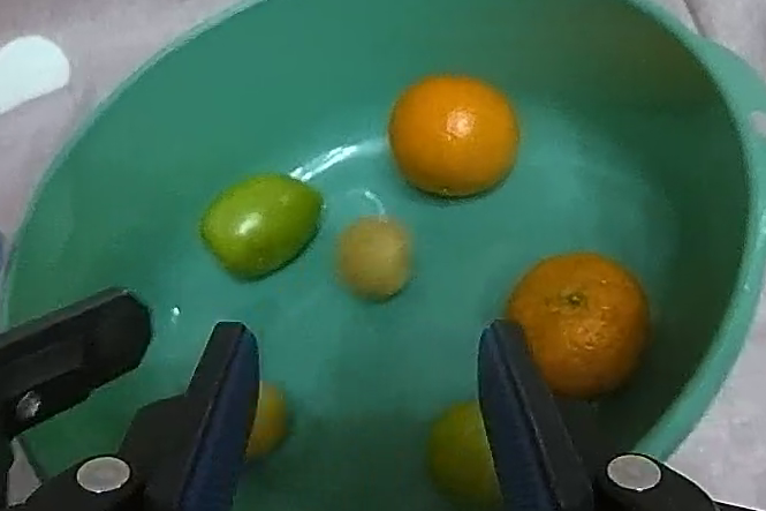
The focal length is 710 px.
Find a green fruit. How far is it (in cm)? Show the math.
Pixel: (265, 217)
Endpoints: (220, 263), (301, 181)
Size in the image = √((301 - 220)² + (263 - 181)²) = 115 px
True size ≈ 4.1 cm
Depth = focal length · true size / size in the image = 710 · 4.1 / 115 = 25.3 cm
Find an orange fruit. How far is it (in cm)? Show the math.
Pixel: (450, 122)
Endpoints: (388, 136), (517, 136)
Size in the image = 517 - 388 = 129 px
True size ≈ 4.5 cm
Depth = focal length · true size / size in the image = 710 · 4.5 / 129 = 24.8 cm
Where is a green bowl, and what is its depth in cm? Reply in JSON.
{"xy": [655, 149], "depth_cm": 20.6}
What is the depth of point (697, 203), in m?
0.180
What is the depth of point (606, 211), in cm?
22.8
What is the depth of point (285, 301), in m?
0.248
